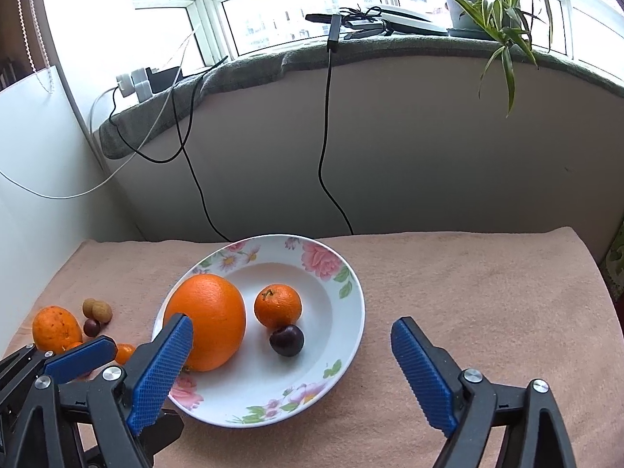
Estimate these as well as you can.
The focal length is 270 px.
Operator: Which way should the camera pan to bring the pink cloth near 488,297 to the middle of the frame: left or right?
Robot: right
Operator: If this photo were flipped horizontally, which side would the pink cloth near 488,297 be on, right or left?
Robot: left
